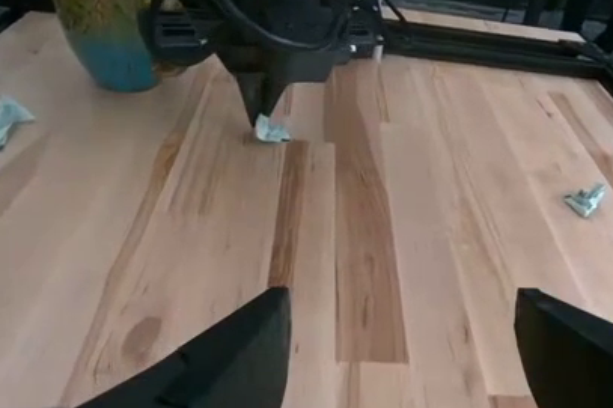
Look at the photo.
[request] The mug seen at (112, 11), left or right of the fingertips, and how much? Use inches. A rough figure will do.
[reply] left: 9 in
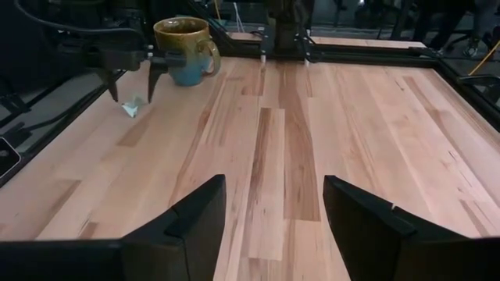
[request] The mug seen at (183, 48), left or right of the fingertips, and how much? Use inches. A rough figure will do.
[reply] left: 5 in
